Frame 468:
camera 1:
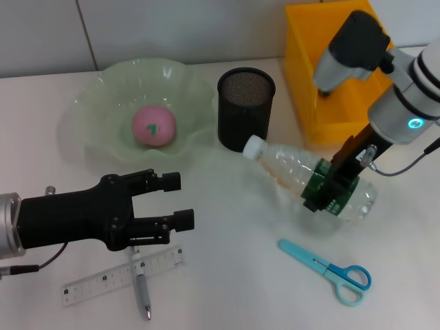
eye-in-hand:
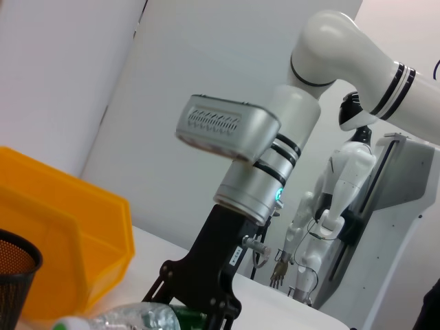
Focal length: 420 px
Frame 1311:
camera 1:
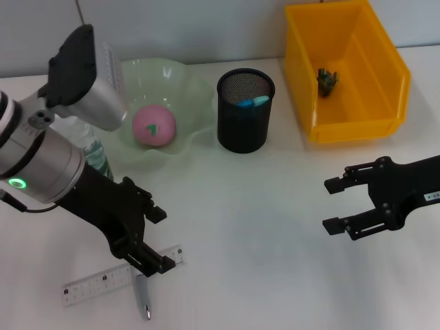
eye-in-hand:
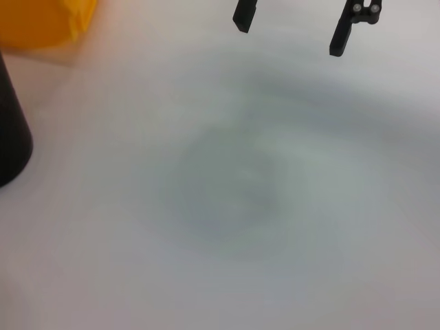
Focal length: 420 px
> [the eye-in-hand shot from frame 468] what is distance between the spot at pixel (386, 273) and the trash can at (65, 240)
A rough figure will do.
approx. 1.9 m
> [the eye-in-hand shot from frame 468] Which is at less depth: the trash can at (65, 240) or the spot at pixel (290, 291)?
the trash can at (65, 240)
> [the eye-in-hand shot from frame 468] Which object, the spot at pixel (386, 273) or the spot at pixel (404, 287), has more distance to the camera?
the spot at pixel (404, 287)
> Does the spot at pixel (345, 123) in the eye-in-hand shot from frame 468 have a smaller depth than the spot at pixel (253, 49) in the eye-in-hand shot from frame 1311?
no
